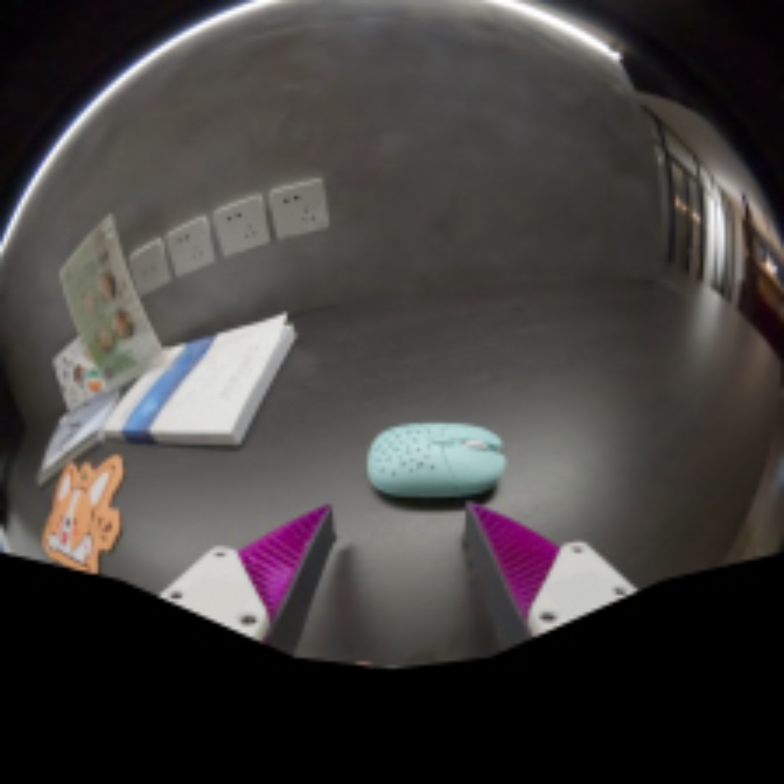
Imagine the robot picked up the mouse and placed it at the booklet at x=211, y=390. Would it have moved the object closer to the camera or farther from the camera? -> farther
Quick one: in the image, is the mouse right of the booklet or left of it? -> right
